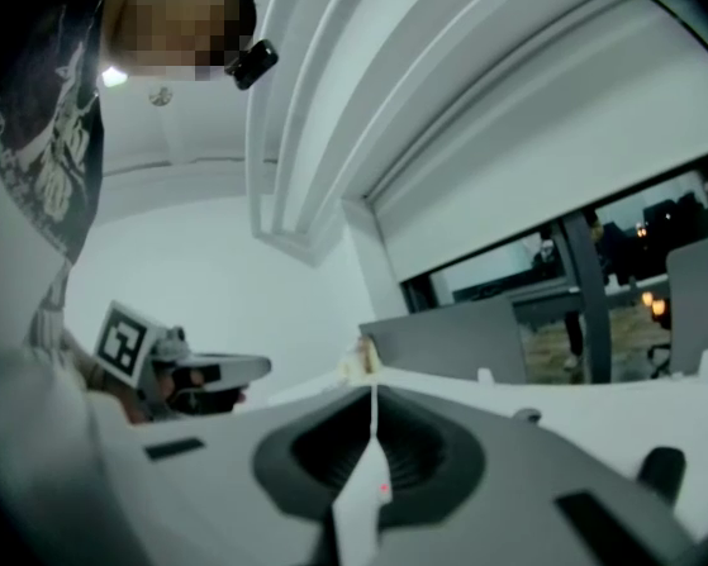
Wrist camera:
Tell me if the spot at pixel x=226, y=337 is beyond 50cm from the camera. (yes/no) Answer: Yes
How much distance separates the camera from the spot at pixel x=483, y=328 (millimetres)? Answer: 422mm
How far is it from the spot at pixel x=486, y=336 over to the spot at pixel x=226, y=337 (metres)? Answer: 1.687m
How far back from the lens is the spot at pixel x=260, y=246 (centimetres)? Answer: 167.3cm
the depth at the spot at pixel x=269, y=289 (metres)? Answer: 1.601m
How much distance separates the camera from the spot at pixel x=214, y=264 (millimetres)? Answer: 1468mm
